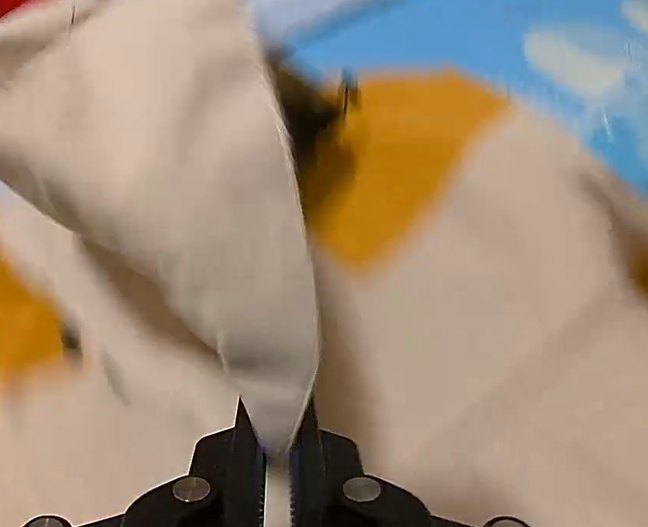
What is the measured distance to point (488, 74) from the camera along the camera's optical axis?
0.456 m

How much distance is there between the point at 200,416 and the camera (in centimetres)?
23.8

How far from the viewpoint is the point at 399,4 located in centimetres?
58.9

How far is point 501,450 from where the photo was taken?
22.1 cm

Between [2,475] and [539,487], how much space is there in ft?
0.968

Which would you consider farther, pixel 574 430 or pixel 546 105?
pixel 546 105

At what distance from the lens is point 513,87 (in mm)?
439

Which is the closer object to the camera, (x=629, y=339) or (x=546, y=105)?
(x=629, y=339)

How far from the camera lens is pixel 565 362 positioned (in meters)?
0.248

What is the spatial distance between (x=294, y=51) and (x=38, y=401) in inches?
17.61

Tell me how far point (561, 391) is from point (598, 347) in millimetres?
42

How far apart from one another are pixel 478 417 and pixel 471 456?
0.022 metres

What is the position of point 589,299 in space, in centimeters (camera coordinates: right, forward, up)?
(17.1, 27.1, -2.2)

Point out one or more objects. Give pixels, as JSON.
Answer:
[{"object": "beige hood", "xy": [158, 165]}]

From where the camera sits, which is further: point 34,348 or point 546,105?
point 546,105

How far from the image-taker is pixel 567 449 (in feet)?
0.706

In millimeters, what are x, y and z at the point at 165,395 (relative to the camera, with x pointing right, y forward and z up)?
(-86, 244, -73)

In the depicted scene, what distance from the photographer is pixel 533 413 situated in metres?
0.231
